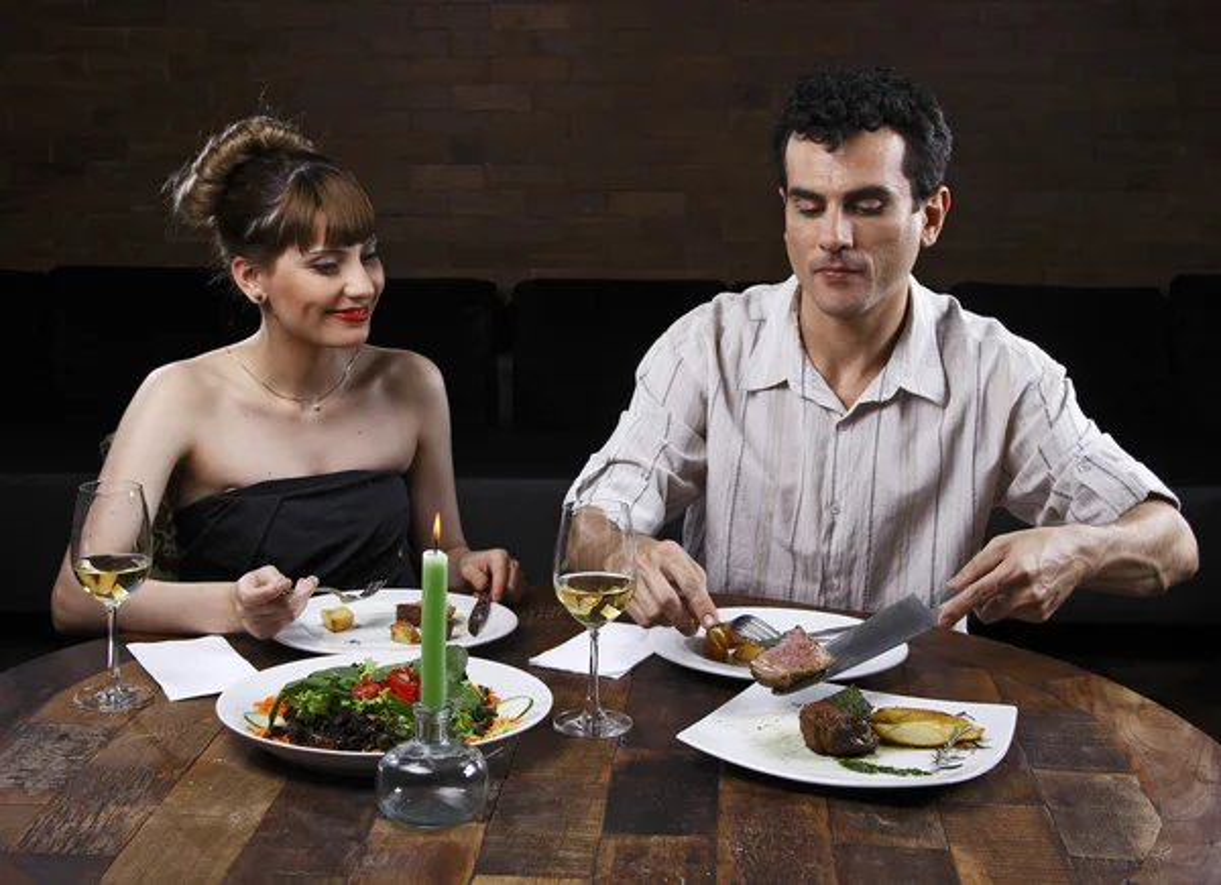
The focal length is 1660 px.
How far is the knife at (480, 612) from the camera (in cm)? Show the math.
Opposite edges: (488, 594), (469, 634)
Physical size across the line of sight ≈ 5.2 cm
Size in the image = √((488 − 469)² + (634 − 594)²) = 44 px
Distance from the camera = focal length × physical size ÷ size in the image = 1660 × 5.2 ÷ 44 = 196.2 cm
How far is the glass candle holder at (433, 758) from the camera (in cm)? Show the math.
Opposite edges: (421, 703), (421, 827)
Physical size across the line of sight ≈ 10.3 cm
Size in the image = 827 − 703 = 124 px
Distance from the camera = focal length × physical size ÷ size in the image = 1660 × 10.3 ÷ 124 = 137.9 cm
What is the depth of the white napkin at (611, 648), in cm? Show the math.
Opposite edges: (537, 667), (651, 630)
Physical size across the line of sight ≈ 13.4 cm
Size in the image = √((651 − 537)² + (667 − 630)²) = 120 px
Distance from the camera = focal length × physical size ÷ size in the image = 1660 × 13.4 ÷ 120 = 185.4 cm
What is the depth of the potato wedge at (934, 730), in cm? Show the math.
Opposite edges: (870, 724), (984, 731)
Physical size across the line of sight ≈ 10.6 cm
Size in the image = √((984 − 870)² + (731 − 724)²) = 114 px
Distance from the camera = focal length × physical size ÷ size in the image = 1660 × 10.6 ÷ 114 = 154.4 cm
